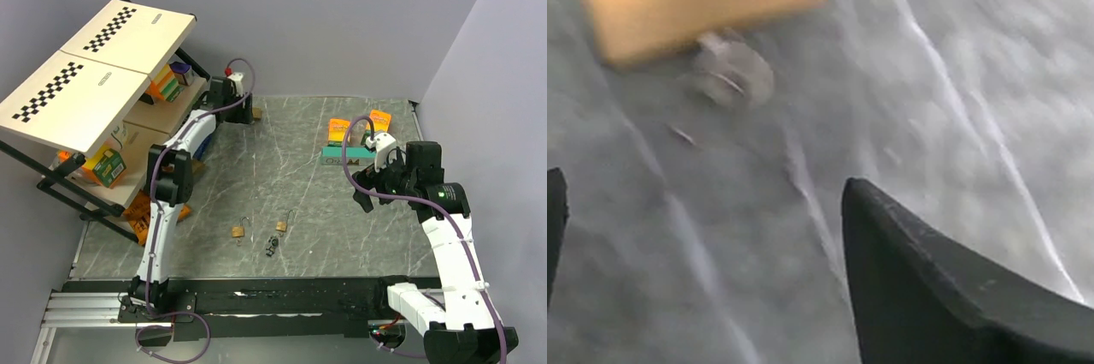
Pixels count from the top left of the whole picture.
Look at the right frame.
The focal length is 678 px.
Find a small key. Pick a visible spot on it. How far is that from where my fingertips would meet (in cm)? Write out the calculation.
Where the fingertips would meet: at (702, 189), depth ≈ 14.9 cm
Small key: at (732, 67), depth ≈ 21.1 cm
Ahead = object depth − fingertip depth = 21.1 − 14.9 = 6.2 cm
Right of the fingertips ≈ 0.7 cm
Down from the fingertips ≈ -3.1 cm
Total distance = √(ahead² + right² + down²) = √(6.2² + 0.7² + (-3.1)²) = 7.0 cm
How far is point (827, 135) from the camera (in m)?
0.22
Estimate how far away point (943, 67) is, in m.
0.23
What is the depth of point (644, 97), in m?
0.21
